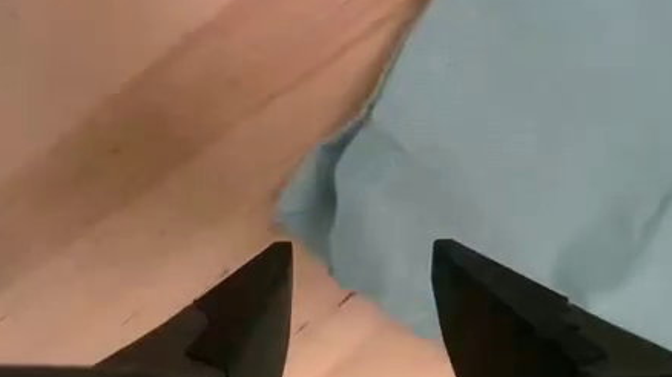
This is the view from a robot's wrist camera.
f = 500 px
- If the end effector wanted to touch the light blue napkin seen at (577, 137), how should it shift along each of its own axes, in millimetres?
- 63 millimetres to the right; 19 millimetres up; 39 millimetres forward
